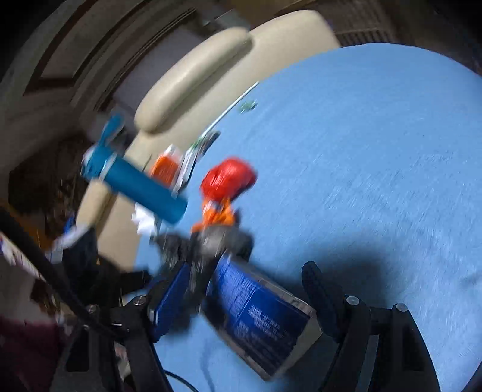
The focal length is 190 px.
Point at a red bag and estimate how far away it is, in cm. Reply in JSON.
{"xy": [225, 181], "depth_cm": 19.2}
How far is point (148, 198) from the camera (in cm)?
30.3
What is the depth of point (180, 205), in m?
0.336
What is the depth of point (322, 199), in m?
0.148
